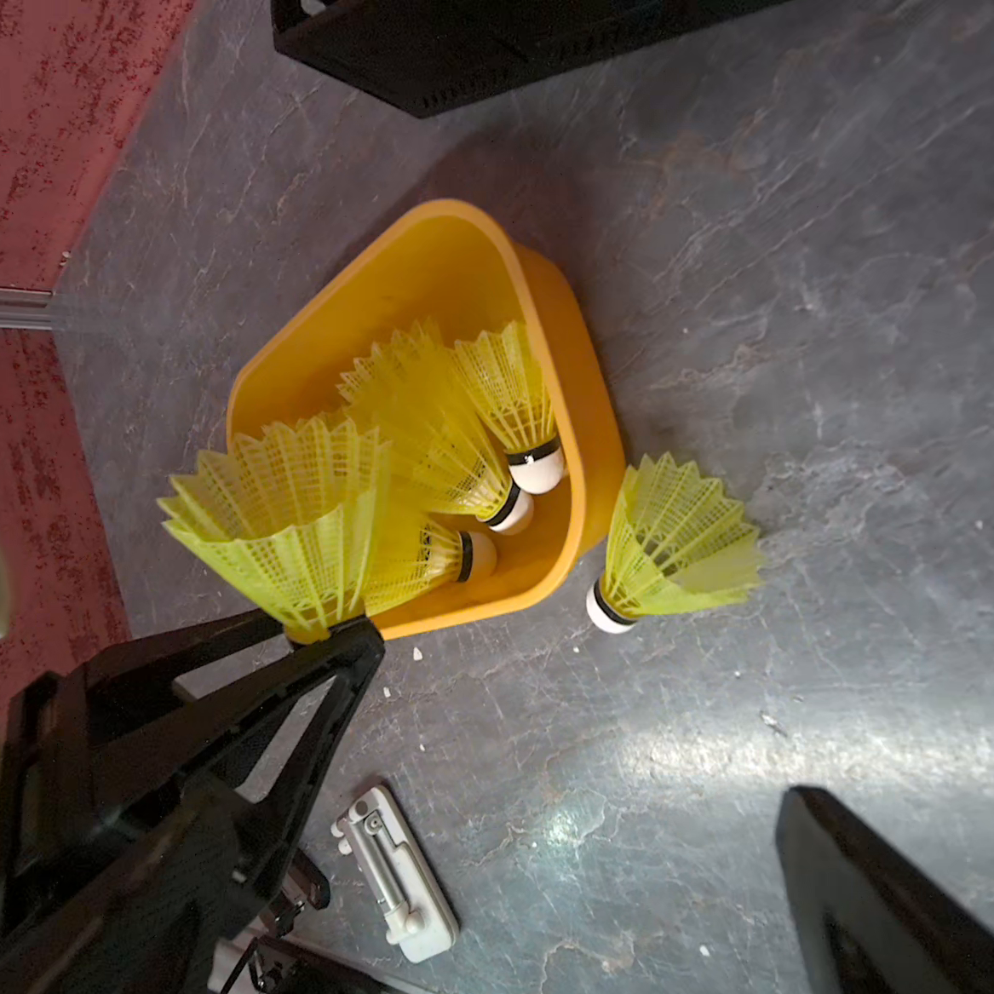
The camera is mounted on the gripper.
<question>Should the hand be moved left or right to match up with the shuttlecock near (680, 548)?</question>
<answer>right</answer>
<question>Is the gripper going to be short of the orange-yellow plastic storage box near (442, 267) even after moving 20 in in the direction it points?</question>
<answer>nope</answer>
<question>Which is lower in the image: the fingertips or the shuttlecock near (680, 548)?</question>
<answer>the fingertips</answer>
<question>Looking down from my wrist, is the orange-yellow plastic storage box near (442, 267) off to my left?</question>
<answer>yep</answer>
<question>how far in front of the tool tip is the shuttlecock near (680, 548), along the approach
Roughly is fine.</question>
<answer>13 cm</answer>
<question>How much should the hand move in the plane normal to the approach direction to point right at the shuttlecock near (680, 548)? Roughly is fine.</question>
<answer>7 cm right and 3 cm down</answer>
